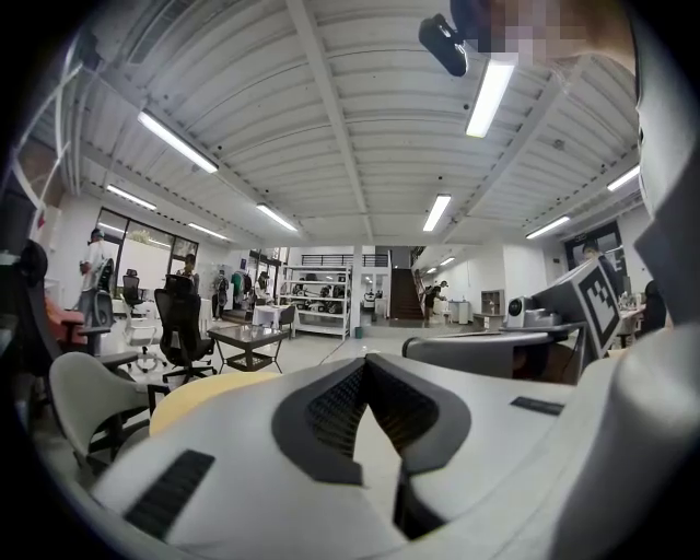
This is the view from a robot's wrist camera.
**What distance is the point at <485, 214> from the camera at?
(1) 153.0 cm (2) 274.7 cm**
2

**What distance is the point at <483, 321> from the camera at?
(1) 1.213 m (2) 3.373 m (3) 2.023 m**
2

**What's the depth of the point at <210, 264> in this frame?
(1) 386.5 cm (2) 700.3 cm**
1

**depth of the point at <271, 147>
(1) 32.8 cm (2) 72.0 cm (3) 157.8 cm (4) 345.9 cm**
3

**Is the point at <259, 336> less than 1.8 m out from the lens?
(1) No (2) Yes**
2

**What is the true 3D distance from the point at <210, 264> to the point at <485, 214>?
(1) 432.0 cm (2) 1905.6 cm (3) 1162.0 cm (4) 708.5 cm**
4

